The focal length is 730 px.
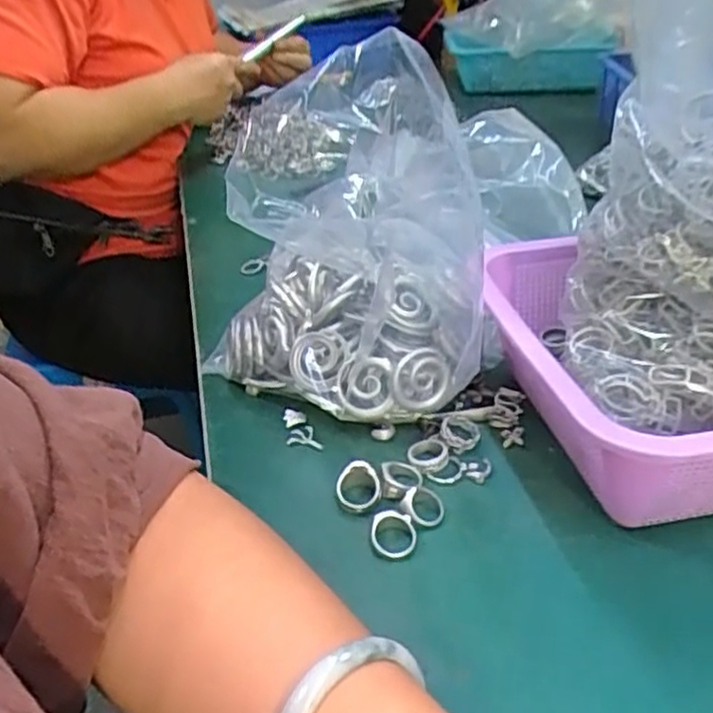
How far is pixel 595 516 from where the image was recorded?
0.386m

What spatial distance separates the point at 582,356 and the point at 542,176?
0.325 metres

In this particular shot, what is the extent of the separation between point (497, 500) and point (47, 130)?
0.610m

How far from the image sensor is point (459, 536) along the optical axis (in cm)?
37.7

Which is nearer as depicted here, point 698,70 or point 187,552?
point 187,552

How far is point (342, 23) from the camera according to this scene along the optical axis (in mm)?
1041

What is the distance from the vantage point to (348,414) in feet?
1.444

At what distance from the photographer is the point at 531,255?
1.588 feet

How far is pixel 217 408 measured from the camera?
0.484 meters

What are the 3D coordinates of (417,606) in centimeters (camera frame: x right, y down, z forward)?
(2.8, 11.6, 33.6)

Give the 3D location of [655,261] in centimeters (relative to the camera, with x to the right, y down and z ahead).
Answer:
(14.4, -4.6, 34.9)

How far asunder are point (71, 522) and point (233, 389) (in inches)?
9.42

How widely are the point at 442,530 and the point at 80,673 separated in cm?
18.9

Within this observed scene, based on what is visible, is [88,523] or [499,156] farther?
[499,156]

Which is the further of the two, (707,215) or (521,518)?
(521,518)

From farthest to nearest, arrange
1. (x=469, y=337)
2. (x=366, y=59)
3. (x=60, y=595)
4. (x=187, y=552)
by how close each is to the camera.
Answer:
1. (x=469, y=337)
2. (x=366, y=59)
3. (x=187, y=552)
4. (x=60, y=595)

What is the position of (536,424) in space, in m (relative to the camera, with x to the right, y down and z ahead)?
(0.111, 0.041, 0.446)

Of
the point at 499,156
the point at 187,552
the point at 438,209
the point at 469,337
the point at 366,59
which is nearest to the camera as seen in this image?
the point at 187,552

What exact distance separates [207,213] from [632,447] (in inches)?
21.52

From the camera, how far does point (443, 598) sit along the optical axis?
34.1cm

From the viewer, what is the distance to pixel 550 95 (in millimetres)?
1120

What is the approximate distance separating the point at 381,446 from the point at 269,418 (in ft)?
0.260

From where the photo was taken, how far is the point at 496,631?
32.4cm
